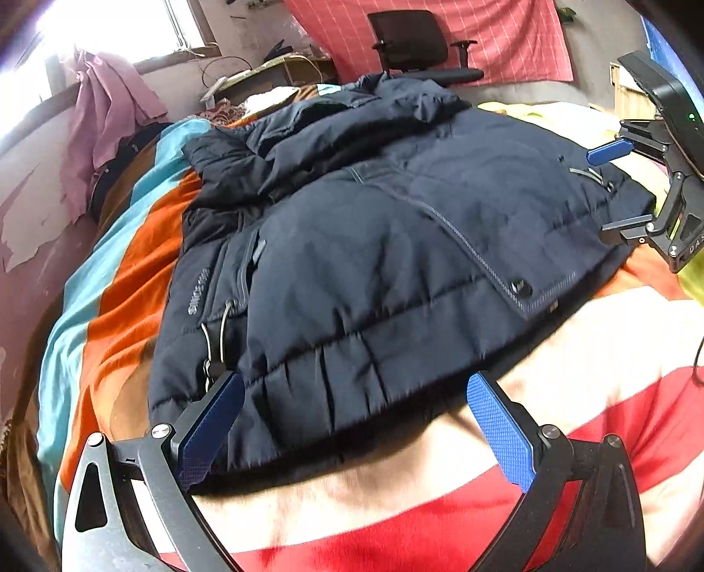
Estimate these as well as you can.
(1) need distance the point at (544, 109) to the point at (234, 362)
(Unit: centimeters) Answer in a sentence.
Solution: Taking depth into account, the point at (544, 109) and the point at (234, 362) are 72.7 cm apart.
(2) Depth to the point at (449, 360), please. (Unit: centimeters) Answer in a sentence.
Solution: The point at (449, 360) is at a depth of 11.9 cm.
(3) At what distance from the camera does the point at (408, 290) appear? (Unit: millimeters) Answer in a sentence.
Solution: The point at (408, 290) sits 134 mm from the camera.
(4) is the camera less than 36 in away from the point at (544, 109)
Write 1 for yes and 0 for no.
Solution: 1
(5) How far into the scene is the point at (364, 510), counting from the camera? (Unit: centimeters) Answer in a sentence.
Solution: Looking through the camera, the point at (364, 510) is about 8.9 cm away.
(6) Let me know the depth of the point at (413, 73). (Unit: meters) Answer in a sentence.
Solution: The distance from the camera to the point at (413, 73) is 1.057 m.
